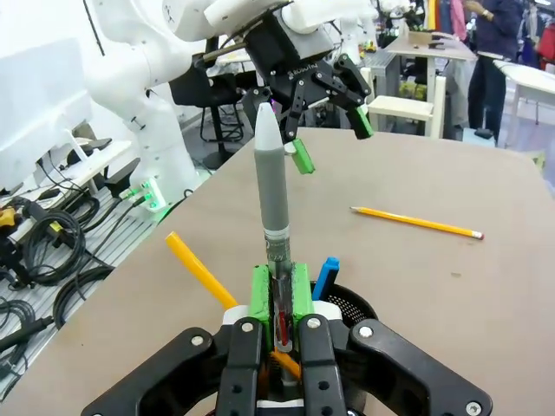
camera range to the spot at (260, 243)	387 millimetres.
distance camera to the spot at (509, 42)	1552 millimetres.
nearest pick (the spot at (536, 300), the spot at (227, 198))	The spot at (536, 300).
